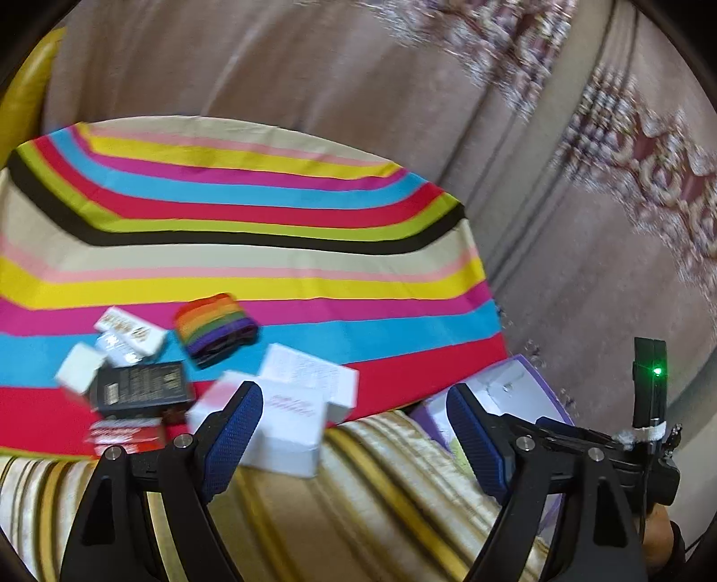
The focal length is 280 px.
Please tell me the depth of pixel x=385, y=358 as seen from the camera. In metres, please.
0.333 m
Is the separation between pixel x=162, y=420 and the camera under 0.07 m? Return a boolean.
false
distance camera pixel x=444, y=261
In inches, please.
21.7 in
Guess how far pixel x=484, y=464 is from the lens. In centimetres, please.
6.9 cm
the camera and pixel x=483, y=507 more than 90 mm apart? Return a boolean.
true
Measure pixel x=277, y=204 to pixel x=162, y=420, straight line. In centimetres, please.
48.4 cm
